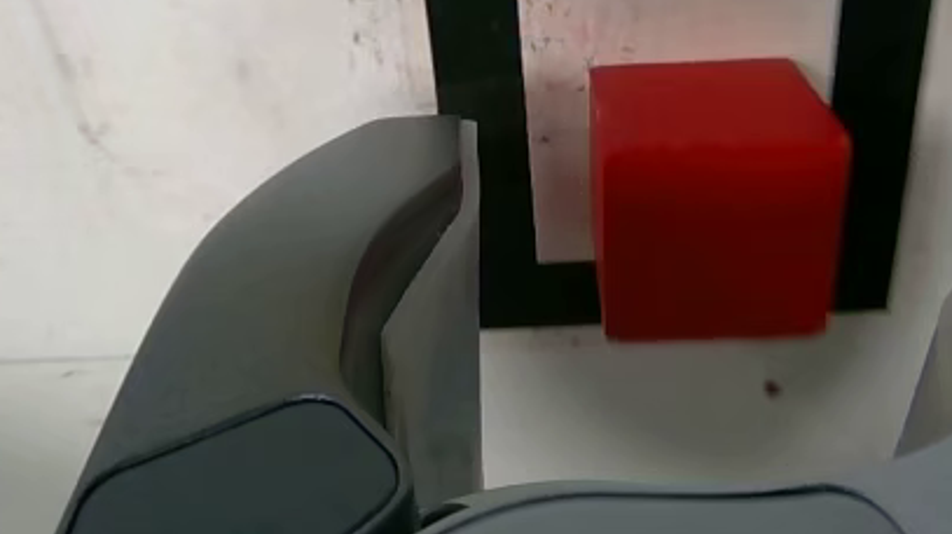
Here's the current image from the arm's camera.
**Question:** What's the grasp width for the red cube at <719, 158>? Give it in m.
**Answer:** It's about 0.041m across.

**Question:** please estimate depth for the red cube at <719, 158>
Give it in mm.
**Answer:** It's 150mm away.

